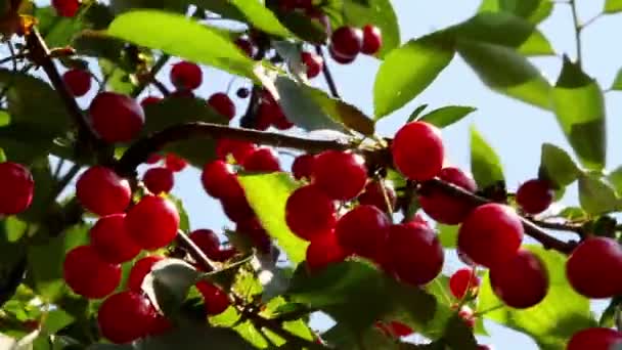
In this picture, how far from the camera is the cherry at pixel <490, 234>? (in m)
0.487
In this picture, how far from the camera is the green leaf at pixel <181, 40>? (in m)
0.508
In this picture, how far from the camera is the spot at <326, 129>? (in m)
0.520
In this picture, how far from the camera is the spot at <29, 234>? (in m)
0.641
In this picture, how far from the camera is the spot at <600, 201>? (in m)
0.505
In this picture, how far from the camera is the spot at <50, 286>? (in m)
0.607
